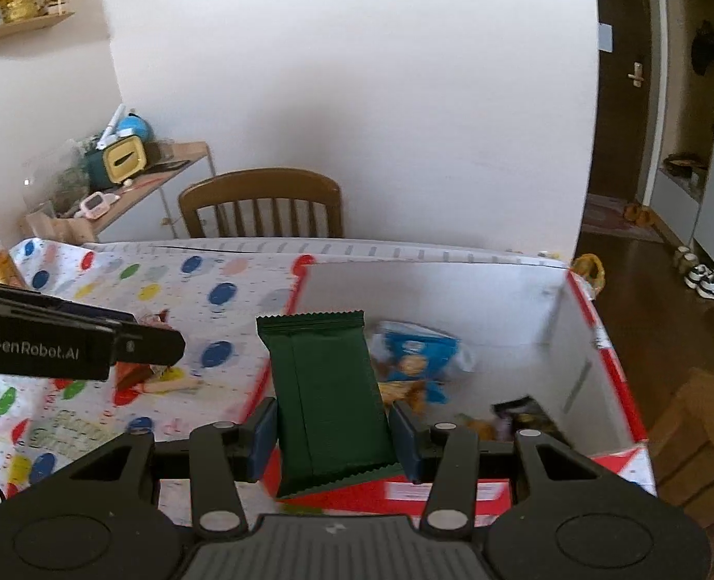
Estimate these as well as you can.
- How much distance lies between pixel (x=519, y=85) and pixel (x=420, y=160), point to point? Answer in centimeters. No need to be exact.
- 39 centimeters
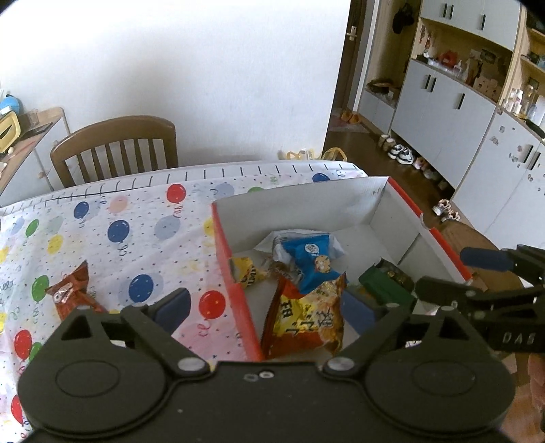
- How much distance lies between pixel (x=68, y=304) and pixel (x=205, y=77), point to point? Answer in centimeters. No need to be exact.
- 95 centimeters
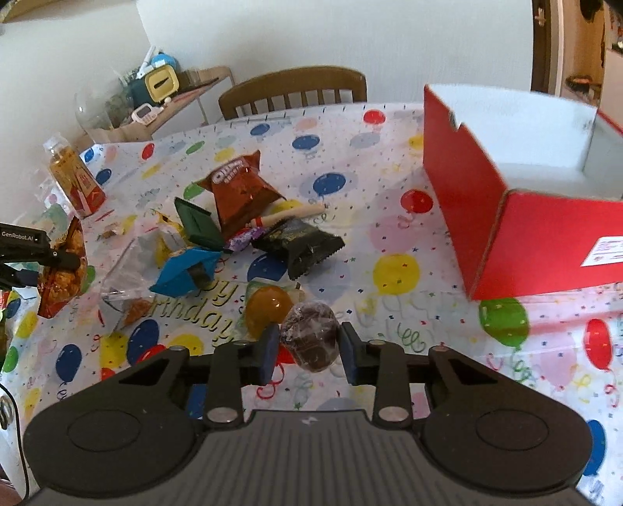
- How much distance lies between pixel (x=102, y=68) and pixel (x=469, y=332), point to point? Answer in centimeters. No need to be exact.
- 125 centimeters
